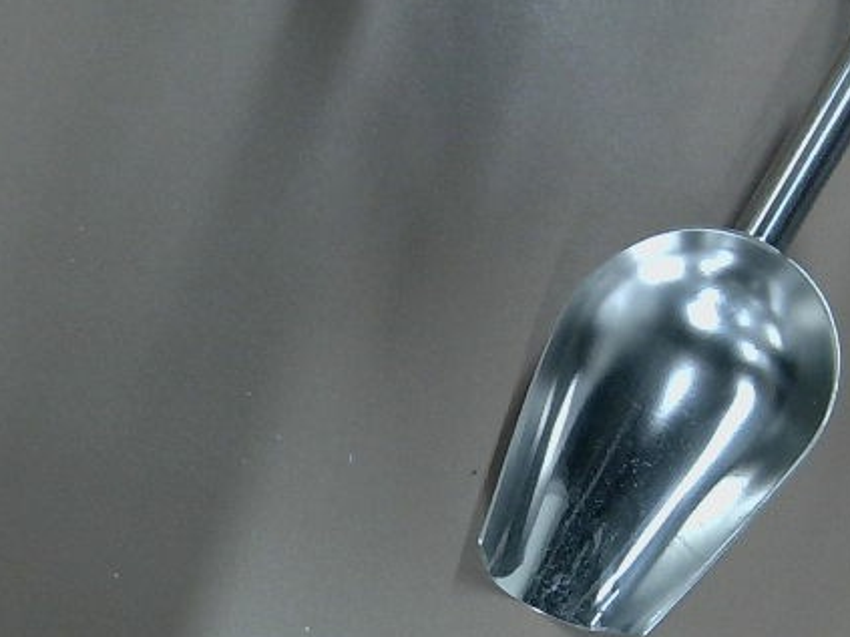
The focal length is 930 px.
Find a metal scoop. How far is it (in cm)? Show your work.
Pixel: (682, 392)
Endpoints: (650, 239), (834, 397)
Span in pixels = √((834 − 650)² + (397 − 239)²) = 243 px
Physical span ≈ 8.2 cm
Depth = focal length × physical span ÷ span in pixels = 930 × 8.2 ÷ 243 = 31.4 cm
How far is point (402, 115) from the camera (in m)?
0.341
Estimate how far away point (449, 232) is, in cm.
34.3
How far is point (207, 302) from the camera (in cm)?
33.5
